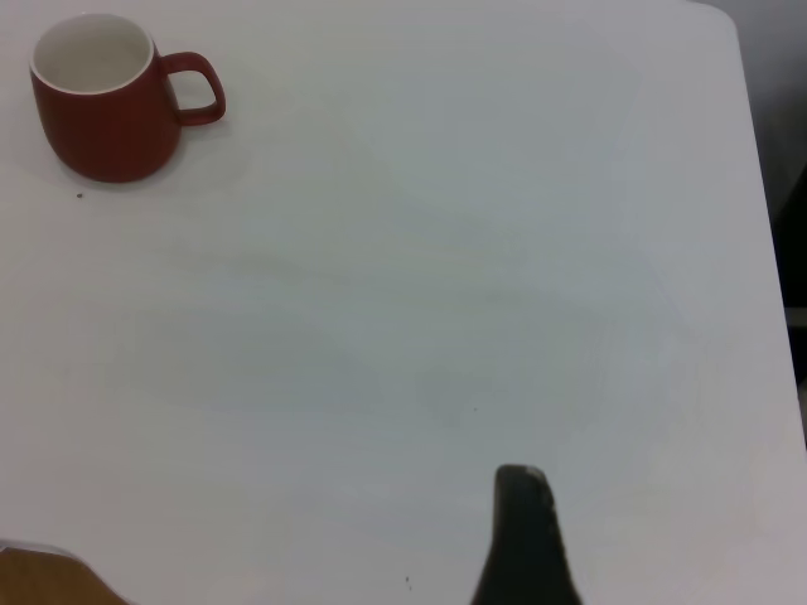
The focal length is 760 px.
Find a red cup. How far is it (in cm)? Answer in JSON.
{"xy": [107, 120], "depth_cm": 50.7}
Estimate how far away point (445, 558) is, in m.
0.450
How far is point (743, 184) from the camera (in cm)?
61.3
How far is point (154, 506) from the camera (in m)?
0.454
